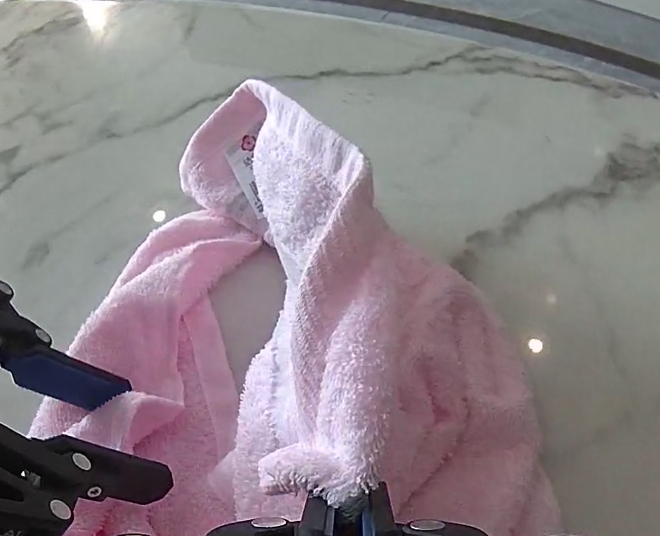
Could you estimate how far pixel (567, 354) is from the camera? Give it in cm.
~26.9 cm.
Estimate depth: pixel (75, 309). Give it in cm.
~31.5 cm.
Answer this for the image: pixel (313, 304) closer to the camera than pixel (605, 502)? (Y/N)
Y.
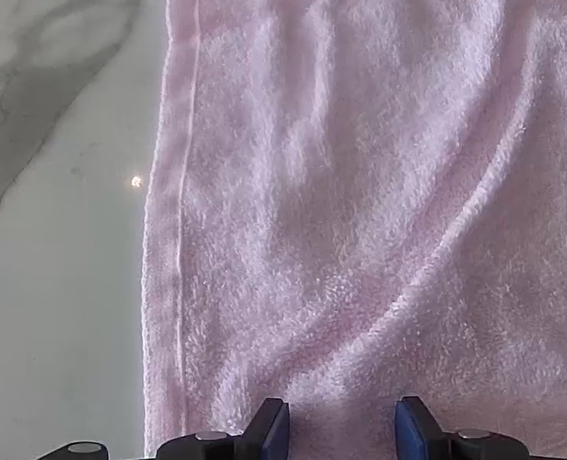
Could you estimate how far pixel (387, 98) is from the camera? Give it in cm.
~22.0 cm.
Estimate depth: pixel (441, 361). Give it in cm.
~16.8 cm.
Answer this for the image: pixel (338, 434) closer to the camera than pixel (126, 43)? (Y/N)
Y.
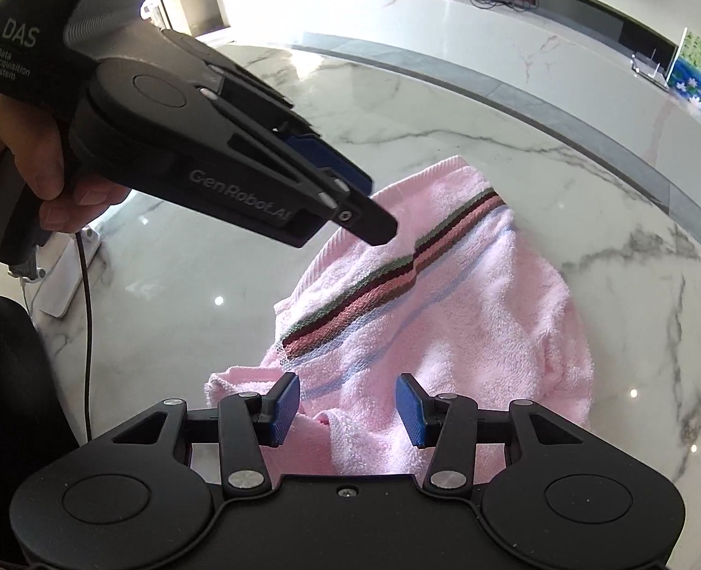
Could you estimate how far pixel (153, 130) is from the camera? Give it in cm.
~6.4 cm.
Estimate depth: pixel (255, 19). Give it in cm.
~163.4 cm.
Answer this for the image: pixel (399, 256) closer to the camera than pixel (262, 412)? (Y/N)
N.
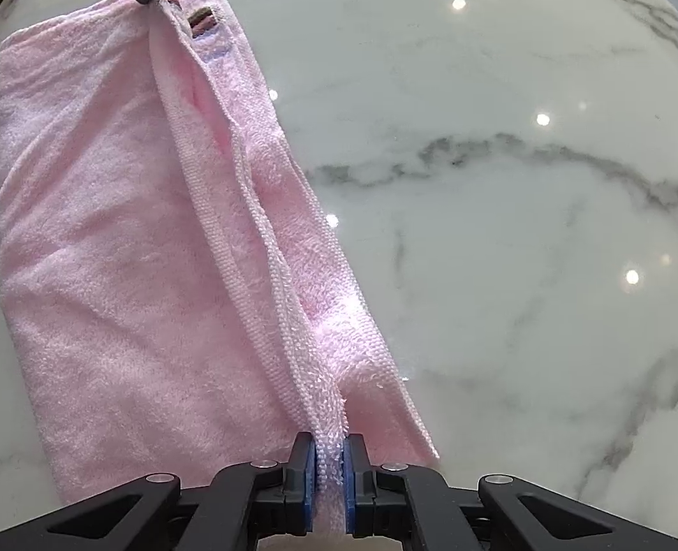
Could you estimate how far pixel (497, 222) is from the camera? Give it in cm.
~20.1 cm.
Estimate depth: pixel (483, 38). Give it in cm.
~22.8 cm.
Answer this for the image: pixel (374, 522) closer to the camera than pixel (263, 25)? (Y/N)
Y.
